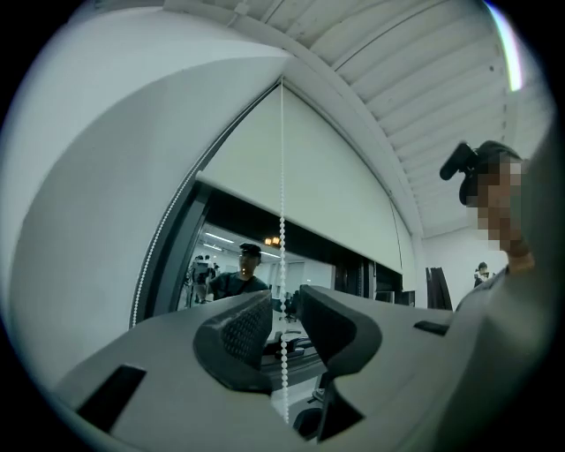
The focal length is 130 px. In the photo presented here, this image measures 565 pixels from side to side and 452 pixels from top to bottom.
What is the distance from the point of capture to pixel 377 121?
92.3 cm

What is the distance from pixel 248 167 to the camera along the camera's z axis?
12.70 inches

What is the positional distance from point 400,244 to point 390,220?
1.098 feet

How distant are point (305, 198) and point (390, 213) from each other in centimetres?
125.9

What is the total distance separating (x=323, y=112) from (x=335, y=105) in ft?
0.367

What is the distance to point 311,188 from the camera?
451 mm

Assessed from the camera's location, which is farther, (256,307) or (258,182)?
(258,182)

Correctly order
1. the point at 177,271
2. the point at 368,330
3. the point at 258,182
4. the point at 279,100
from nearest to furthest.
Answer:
the point at 368,330 → the point at 177,271 → the point at 258,182 → the point at 279,100

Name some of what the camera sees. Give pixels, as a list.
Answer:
- white beaded chain [282, 181]

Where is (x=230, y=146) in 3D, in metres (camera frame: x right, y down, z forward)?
(-0.139, -0.200, 0.308)

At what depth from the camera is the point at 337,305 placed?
64 mm

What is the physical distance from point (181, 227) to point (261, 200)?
0.198 metres

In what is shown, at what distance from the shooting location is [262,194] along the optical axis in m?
0.326

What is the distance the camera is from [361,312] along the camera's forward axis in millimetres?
54

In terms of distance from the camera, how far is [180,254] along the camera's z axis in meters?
0.244

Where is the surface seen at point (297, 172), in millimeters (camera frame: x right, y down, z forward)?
(44, -170, 431)

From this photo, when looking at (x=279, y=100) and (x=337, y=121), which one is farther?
(x=337, y=121)

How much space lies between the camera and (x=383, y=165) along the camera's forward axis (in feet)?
3.585
